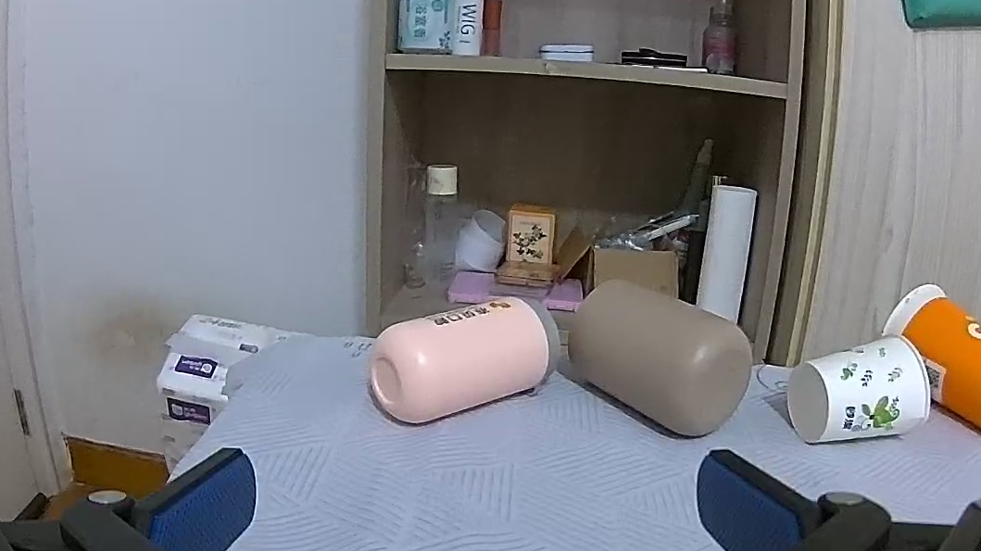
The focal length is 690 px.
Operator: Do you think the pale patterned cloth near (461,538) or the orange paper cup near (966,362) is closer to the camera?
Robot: Should be the pale patterned cloth.
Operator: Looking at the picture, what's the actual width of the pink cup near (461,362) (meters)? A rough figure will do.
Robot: Looks like 0.06 meters.
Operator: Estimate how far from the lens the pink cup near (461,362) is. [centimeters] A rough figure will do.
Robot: Estimated at 40 centimeters.
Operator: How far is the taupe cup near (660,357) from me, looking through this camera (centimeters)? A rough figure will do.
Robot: 40 centimeters from the camera.
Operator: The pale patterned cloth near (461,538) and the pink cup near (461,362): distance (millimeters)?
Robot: 121 millimeters or so.
